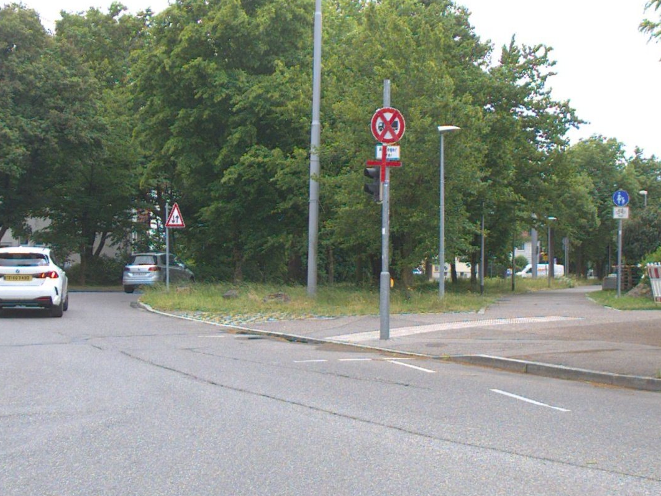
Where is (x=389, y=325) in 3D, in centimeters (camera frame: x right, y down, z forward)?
(110, 138, 1885)

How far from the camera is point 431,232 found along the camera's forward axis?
83.8ft

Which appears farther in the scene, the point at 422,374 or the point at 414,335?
the point at 414,335

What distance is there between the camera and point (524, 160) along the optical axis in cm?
4327

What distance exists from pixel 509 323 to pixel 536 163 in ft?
83.5

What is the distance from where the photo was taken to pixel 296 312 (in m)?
22.7

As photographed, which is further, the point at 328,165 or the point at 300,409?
the point at 328,165

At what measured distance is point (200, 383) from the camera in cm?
1122

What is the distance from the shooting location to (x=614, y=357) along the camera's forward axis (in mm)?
13633

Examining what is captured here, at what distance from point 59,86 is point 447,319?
26.5 metres

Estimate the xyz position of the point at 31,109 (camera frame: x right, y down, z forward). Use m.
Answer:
(-12.86, -5.68, 42.70)

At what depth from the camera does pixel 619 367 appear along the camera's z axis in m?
12.7

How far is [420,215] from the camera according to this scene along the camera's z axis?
25009mm

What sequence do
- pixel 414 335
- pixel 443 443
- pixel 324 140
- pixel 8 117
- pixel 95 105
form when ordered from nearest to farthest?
1. pixel 443 443
2. pixel 414 335
3. pixel 324 140
4. pixel 8 117
5. pixel 95 105

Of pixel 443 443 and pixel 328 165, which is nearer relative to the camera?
pixel 443 443

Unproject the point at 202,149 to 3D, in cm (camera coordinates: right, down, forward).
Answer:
(-411, -302, 3207)

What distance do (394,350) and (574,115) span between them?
32.5 meters

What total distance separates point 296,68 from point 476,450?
86.9ft

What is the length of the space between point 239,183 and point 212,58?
16.2 feet

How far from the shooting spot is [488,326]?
1825cm

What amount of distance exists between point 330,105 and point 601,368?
18391 mm

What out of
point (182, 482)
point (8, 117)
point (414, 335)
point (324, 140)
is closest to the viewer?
point (182, 482)

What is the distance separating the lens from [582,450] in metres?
7.88
